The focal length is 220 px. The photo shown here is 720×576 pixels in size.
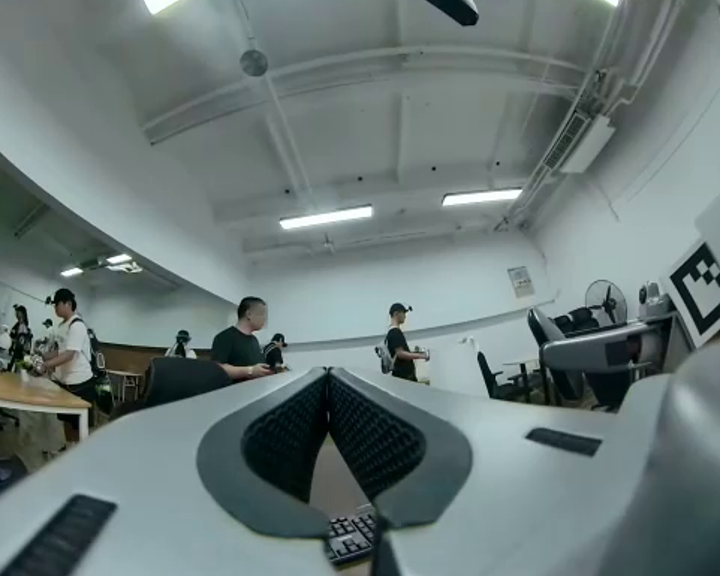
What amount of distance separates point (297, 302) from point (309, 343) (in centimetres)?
77.3

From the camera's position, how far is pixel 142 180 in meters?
1.600

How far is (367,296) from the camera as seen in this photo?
4.102 metres

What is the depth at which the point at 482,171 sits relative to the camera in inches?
123.09

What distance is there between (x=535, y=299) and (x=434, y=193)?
2.992 meters

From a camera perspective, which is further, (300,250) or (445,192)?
(300,250)

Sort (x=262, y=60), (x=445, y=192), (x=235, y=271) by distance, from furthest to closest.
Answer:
(x=235, y=271)
(x=445, y=192)
(x=262, y=60)

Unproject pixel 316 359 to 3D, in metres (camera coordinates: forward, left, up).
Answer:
(3.928, 0.750, -1.291)

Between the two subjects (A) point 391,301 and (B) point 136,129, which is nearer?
(B) point 136,129

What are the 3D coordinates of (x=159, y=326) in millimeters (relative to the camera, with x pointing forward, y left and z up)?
(3969, 4453, -1038)

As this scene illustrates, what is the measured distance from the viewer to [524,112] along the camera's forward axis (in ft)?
7.151

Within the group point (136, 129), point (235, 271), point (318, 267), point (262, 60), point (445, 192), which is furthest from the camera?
point (318, 267)

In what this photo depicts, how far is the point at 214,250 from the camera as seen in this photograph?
10.076ft

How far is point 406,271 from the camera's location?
164.76 inches

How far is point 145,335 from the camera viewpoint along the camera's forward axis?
3897 millimetres

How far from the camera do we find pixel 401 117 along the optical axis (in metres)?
2.147

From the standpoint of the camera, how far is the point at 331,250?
13.250 feet

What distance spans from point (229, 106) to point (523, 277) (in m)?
5.505

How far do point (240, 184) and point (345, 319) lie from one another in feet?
9.196

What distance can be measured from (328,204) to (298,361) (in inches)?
108.62

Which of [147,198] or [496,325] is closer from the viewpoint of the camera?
[147,198]

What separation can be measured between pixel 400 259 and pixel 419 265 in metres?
0.382

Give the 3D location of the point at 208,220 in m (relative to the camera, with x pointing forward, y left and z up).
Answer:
(2.893, 2.316, 0.994)
